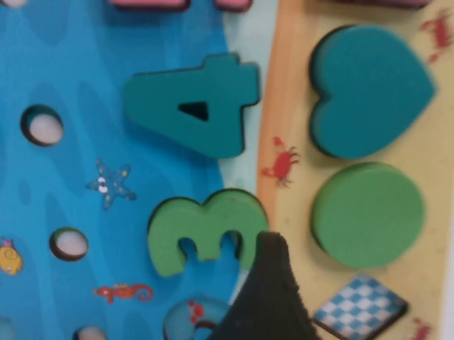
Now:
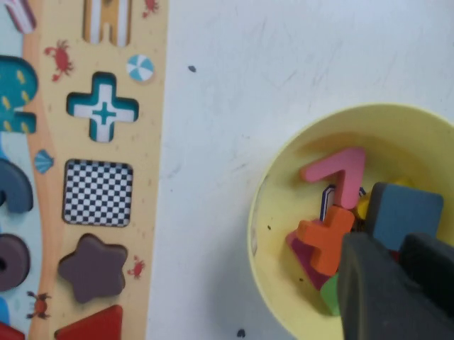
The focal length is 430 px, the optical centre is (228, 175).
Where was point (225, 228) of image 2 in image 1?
out of view
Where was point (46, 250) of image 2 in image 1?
out of view
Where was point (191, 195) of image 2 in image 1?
out of view
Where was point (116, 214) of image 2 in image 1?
out of view
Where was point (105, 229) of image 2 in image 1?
out of view
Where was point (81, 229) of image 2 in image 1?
out of view
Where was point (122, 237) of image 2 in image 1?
out of view
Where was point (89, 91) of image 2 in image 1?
out of view
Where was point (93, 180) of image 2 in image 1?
out of view
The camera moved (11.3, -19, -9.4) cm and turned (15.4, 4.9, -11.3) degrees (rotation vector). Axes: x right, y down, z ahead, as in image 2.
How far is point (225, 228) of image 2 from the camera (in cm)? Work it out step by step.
In image 1: out of view, so can't triangulate
Depth ≈ 23.0 cm
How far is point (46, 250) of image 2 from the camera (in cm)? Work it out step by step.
In image 1: out of view, so can't triangulate
Depth ≈ 22.4 cm
